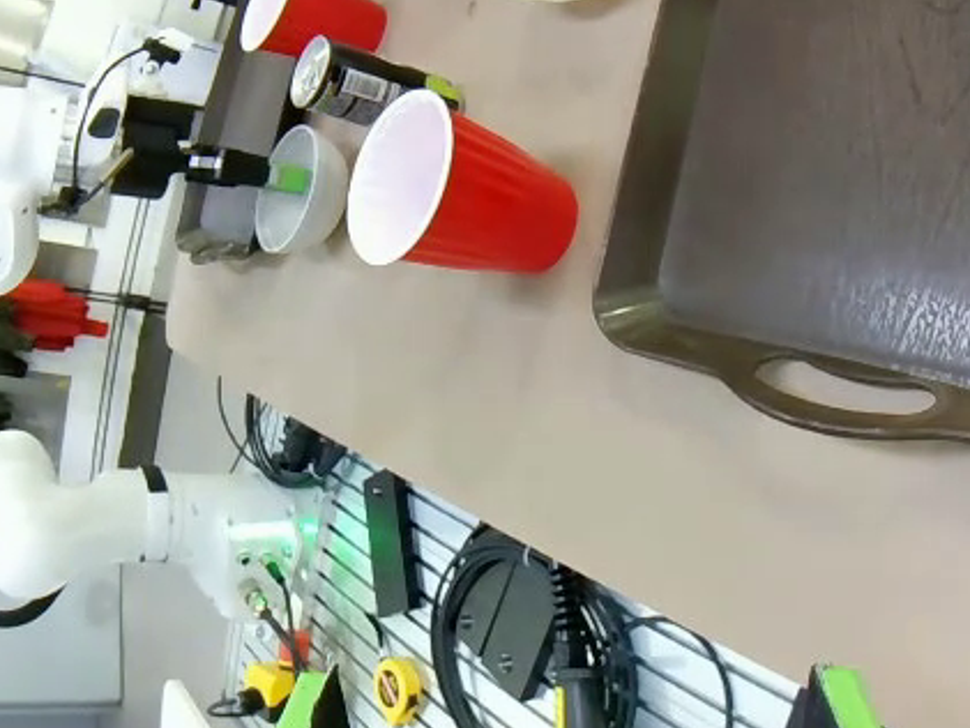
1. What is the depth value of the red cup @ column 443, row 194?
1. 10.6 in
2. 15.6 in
2.
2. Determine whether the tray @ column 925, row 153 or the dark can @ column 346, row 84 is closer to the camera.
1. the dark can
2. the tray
2.
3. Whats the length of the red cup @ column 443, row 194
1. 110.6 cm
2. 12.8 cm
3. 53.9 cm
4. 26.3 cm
2.
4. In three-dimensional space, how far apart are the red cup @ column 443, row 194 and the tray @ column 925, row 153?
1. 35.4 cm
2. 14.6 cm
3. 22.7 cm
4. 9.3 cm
3.
